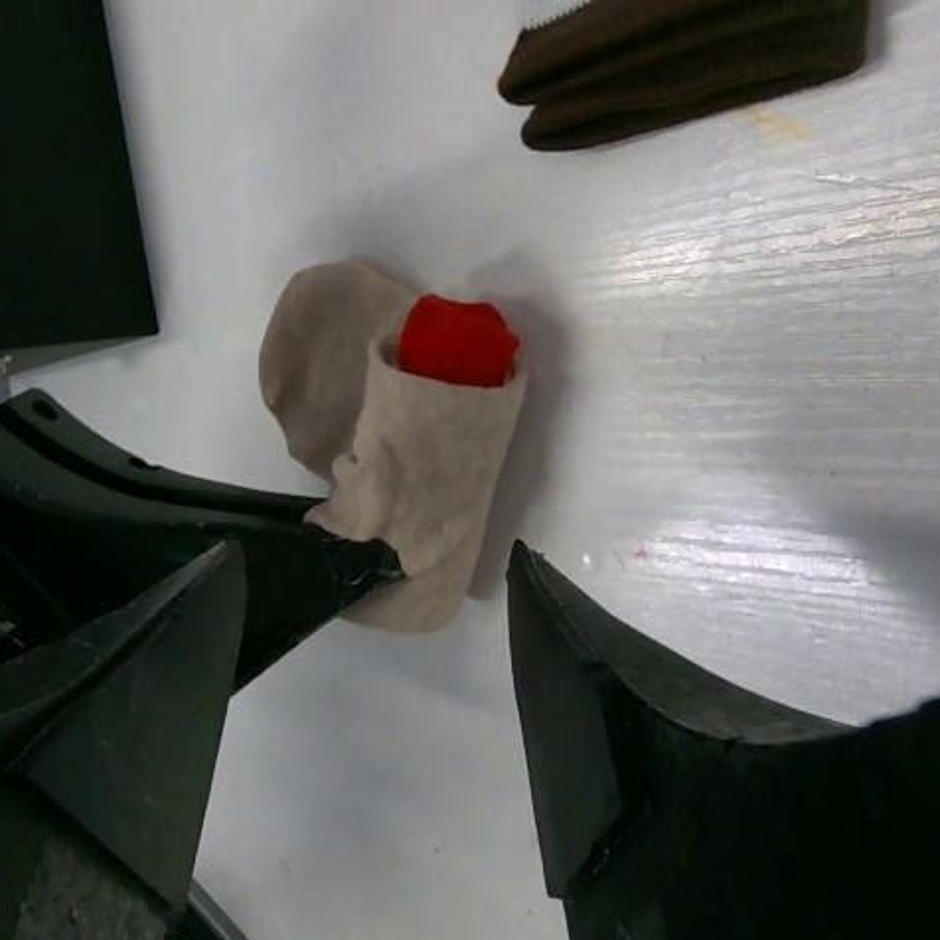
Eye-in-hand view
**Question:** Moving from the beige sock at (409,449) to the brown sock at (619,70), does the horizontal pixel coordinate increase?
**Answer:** yes

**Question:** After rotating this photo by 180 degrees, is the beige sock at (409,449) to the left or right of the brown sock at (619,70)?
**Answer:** right

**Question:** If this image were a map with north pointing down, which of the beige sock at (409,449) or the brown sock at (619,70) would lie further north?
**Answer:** the beige sock

